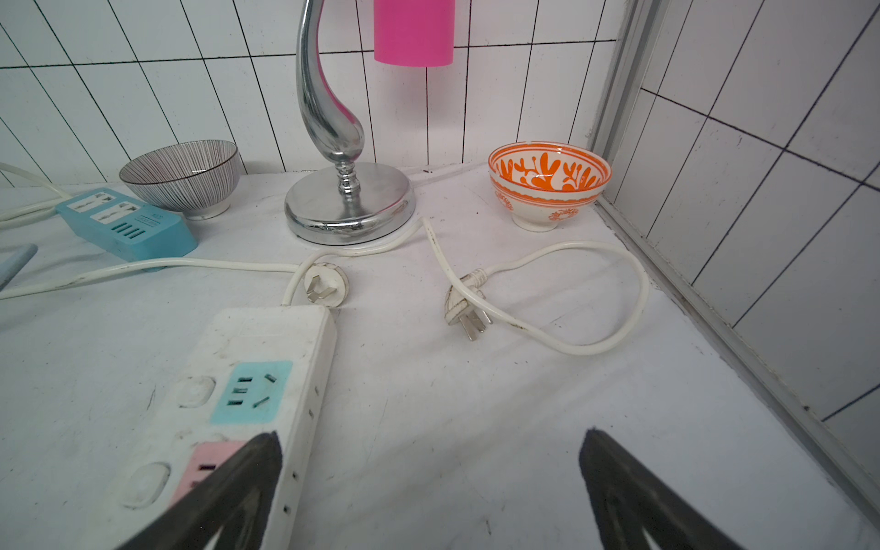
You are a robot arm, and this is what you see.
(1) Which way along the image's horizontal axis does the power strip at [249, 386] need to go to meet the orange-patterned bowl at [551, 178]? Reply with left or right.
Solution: right
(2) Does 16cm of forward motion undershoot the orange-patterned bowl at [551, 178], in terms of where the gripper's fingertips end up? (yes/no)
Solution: yes
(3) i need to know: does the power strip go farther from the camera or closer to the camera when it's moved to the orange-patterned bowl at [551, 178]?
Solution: farther
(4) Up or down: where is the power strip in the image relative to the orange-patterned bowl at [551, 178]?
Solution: down
